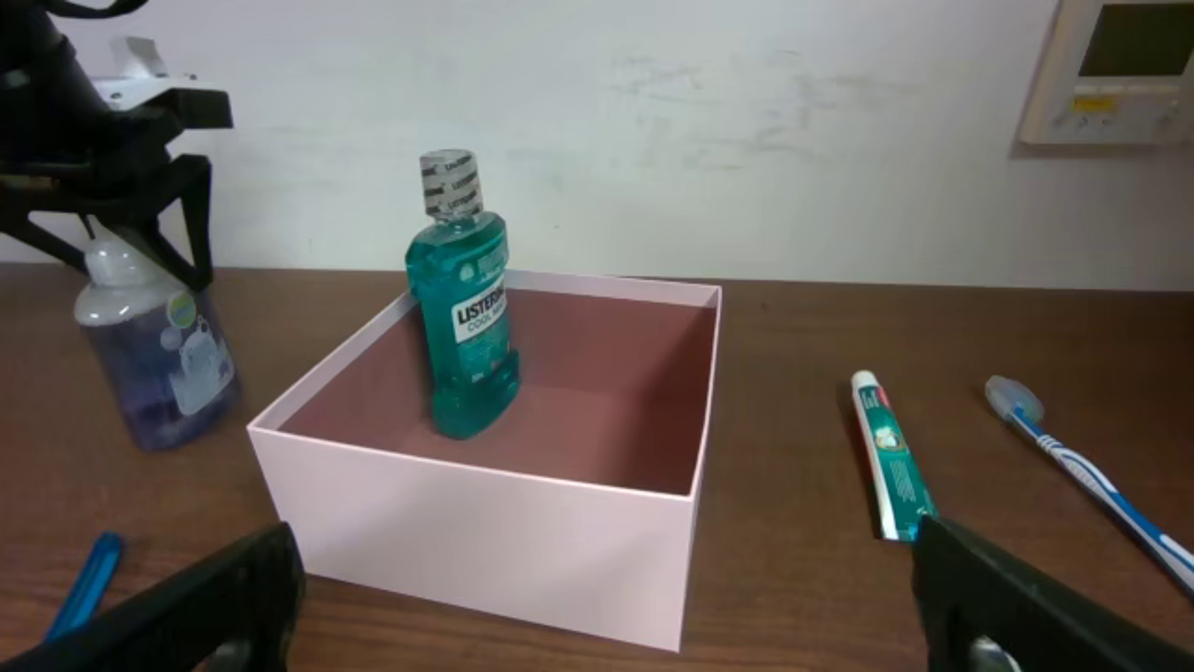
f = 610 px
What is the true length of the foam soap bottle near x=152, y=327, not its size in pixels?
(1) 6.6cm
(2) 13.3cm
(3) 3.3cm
2
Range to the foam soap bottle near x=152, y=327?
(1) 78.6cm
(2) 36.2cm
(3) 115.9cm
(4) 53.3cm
2
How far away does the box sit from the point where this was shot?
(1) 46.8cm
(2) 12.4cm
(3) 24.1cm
3
